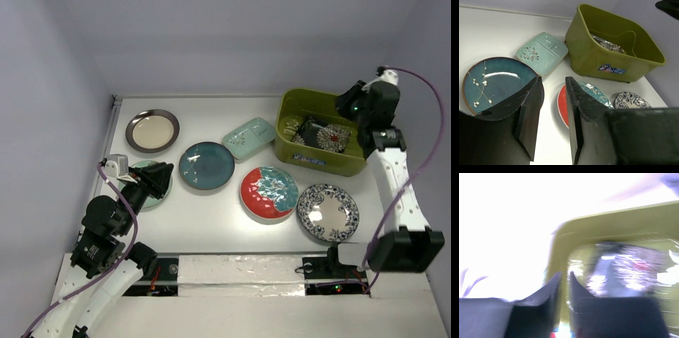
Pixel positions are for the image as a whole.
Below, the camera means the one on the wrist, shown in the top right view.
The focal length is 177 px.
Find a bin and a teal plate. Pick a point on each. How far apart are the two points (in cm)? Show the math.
Bin: at (594, 55), depth ~ 57.3 cm
Teal plate: at (497, 82), depth ~ 49.0 cm
Difference in the image plane ~ 29.6 cm
Depth difference = 57.3 - 49.0 = 8.3 cm
Distance = sqrt(difference in the image plane**2 + depth difference**2) = sqrt(29.6**2 + 8.3**2) = 30.7 cm
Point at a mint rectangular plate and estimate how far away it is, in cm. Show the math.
Pixel: (542, 52)
Edges: (529, 41), (557, 65)
Span in the image = sqrt((557 - 529)**2 + (65 - 41)**2) = 37 px
Real span ~ 13.9 cm
Depth = focal length * real span / span in the image = 177 * 13.9 / 37 = 66.5 cm
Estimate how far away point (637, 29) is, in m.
0.820
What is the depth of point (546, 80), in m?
0.576
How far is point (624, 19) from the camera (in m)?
0.791
